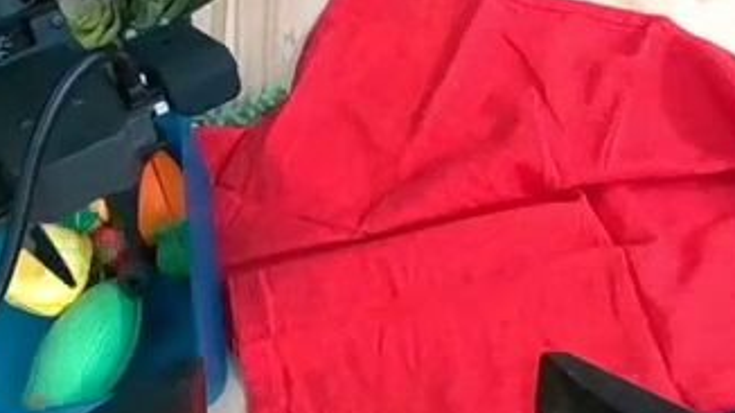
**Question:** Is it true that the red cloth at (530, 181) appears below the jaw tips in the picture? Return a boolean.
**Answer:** False

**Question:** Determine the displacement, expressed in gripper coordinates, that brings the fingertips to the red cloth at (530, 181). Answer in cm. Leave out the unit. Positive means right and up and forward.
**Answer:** [11.6, -5.2, 31.9]

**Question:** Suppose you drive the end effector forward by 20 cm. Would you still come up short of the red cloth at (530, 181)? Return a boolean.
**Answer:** True

